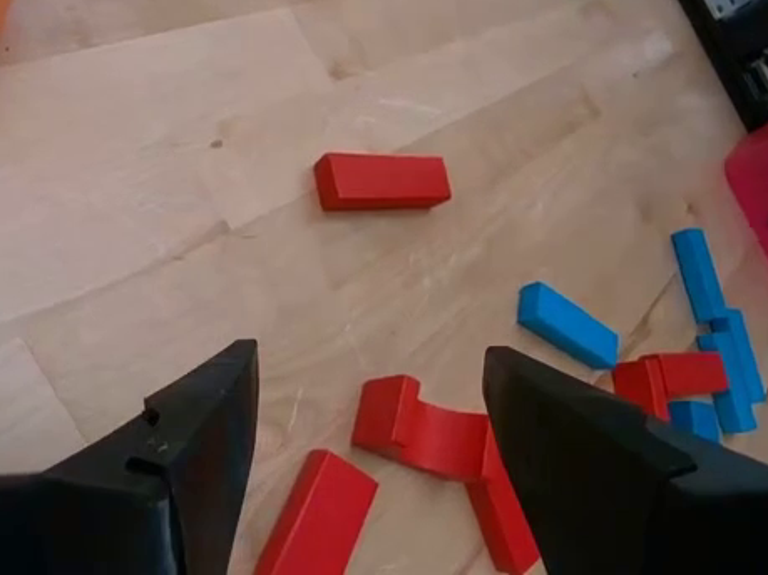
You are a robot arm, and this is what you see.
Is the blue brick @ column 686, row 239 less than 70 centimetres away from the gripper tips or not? yes
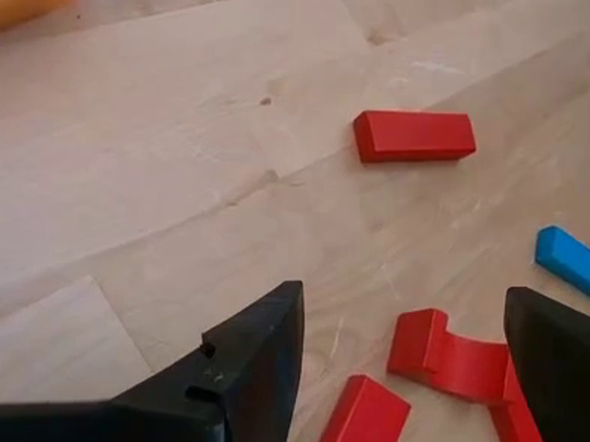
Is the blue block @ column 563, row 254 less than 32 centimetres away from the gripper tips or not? yes
